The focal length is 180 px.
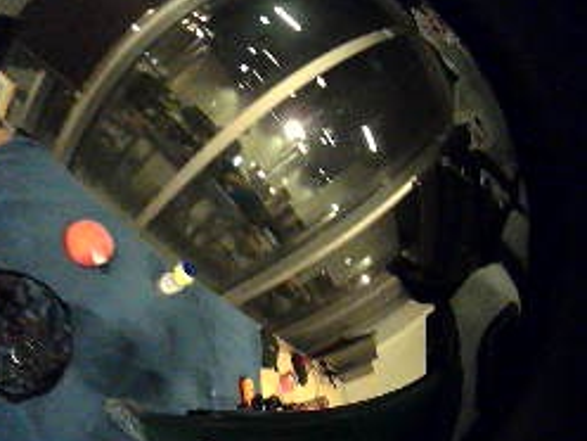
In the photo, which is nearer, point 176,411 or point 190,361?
point 176,411

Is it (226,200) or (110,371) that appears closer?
(110,371)

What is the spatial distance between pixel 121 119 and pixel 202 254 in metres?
0.91

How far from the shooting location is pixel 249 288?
1271 millimetres

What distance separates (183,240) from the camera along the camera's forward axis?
96.2cm

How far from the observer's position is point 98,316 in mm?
199

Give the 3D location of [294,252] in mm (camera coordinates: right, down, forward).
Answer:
(13, 214, 1279)

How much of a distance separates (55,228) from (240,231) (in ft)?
2.97

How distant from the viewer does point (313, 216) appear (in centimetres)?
116.6

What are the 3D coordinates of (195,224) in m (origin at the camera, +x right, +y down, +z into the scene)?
(-0.539, 0.010, 0.936)

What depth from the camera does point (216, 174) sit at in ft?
2.75

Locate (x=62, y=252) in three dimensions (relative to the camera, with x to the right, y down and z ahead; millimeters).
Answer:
(-477, 51, 178)

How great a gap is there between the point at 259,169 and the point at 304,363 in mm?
1194

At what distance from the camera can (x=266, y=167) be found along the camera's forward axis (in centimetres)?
90.7

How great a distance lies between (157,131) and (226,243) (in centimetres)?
73.1

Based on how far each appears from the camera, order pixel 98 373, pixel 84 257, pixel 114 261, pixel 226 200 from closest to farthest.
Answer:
pixel 98 373 → pixel 84 257 → pixel 114 261 → pixel 226 200

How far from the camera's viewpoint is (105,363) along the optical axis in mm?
158

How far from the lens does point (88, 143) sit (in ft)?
1.62

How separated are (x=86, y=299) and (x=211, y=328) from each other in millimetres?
412

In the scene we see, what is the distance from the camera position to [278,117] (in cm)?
79.2

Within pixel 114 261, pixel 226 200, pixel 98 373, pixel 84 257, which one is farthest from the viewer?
pixel 226 200

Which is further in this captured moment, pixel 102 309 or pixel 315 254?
pixel 315 254

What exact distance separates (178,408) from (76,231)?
510 millimetres
